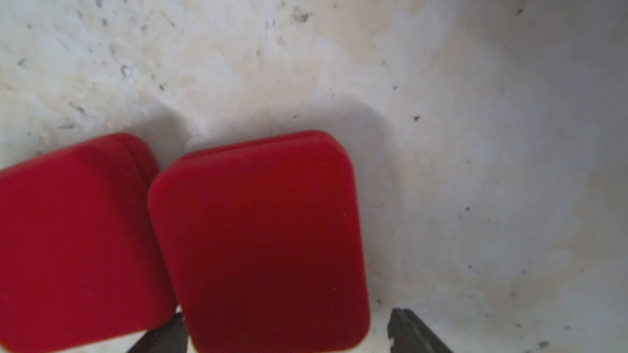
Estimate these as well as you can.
How far from the tips of my gripper is the red rounded-square box at (252, 207)? Give it in centimeters. Answer in JSON. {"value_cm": 4.6}
